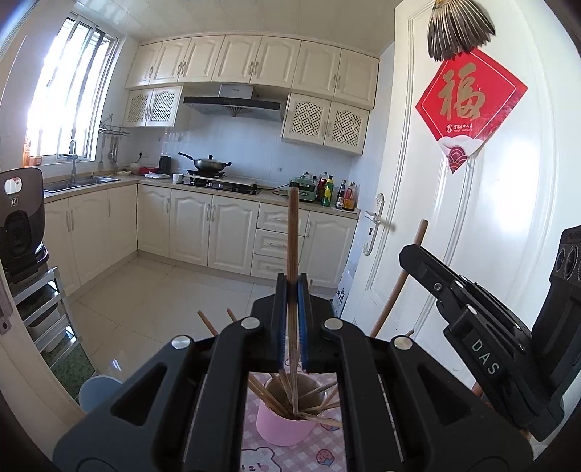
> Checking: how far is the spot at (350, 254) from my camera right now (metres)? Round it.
1.8m.
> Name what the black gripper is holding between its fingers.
a thin wooden stick
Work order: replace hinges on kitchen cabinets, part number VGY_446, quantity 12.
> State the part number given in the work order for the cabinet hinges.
The part number for the cabinet hinges is VGY_446.
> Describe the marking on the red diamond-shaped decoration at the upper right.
gold Chinese character
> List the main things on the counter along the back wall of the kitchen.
wok, gas stove, bottles
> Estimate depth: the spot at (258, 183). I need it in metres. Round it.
2.2m.
